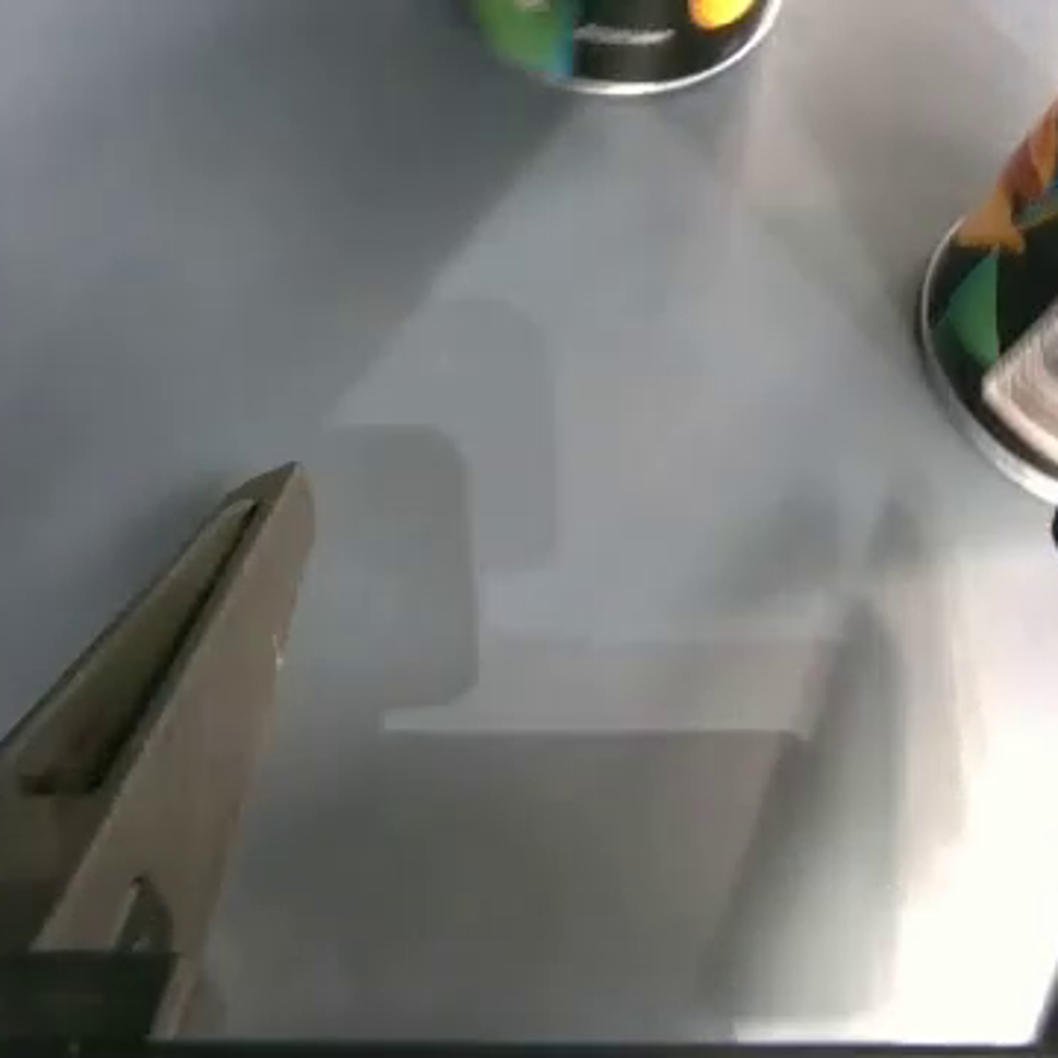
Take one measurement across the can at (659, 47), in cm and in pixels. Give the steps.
Real span ≈ 4.9 cm
Opposite edges: (492, 47), (750, 47)
Apparent span = 750 - 492 = 258 px
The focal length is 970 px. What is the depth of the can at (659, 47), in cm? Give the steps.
Depth = focal length * real span / apparent span = 970 * 4.9 / 258 = 18.4 cm
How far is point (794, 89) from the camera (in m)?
0.186
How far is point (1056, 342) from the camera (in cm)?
13.6
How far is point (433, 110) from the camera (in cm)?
17.8
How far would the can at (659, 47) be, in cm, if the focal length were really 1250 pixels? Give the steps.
Depth = focal length * real span / apparent span = 1250 * 4.9 / 258 = 23.7 cm
